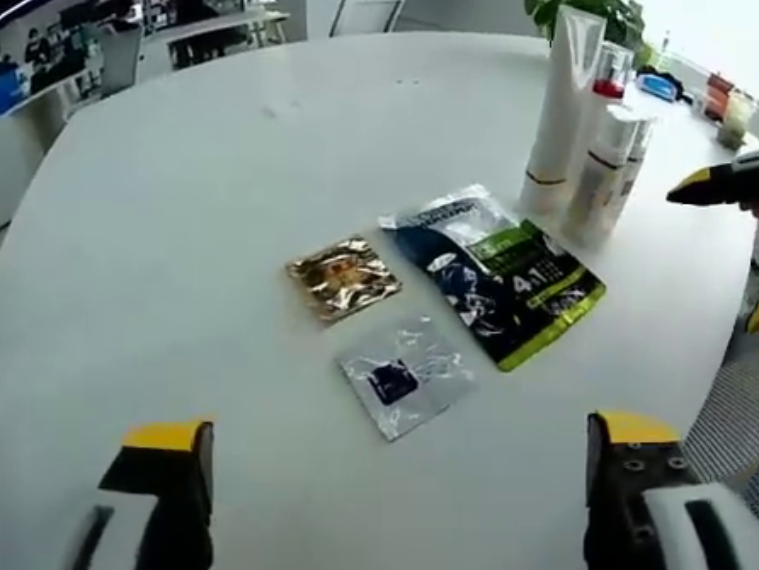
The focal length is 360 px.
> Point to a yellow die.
yellow die not visible
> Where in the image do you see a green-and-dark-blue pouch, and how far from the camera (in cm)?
(499,273), 25.4 centimetres
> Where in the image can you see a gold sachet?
(344,276)
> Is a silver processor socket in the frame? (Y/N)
N
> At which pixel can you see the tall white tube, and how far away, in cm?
(557,106), 24.8 centimetres
